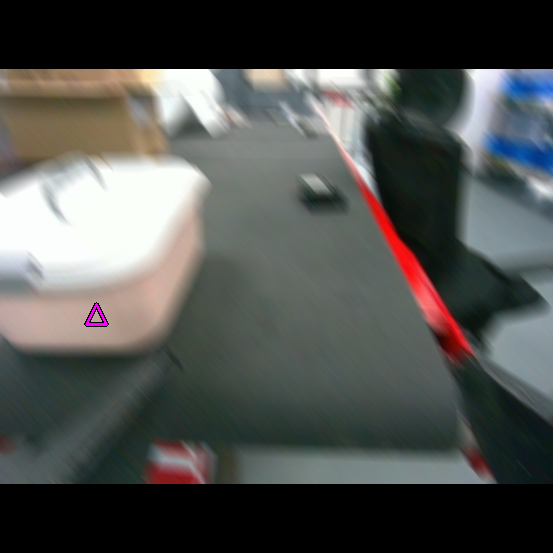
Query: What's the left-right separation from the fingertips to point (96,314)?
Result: left by 8.1 inches
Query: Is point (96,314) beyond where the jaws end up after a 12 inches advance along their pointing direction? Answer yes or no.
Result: no
